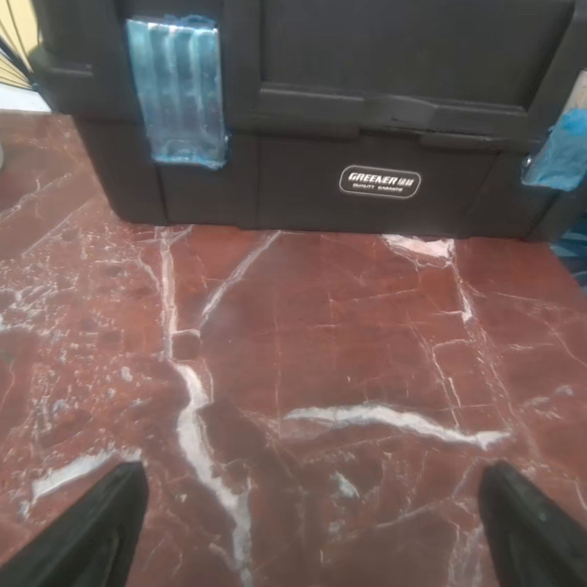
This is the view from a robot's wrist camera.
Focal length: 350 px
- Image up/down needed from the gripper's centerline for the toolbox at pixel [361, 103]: up
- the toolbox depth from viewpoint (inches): 8.4
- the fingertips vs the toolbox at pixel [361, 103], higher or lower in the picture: lower
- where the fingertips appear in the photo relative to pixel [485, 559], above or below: above
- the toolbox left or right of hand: right
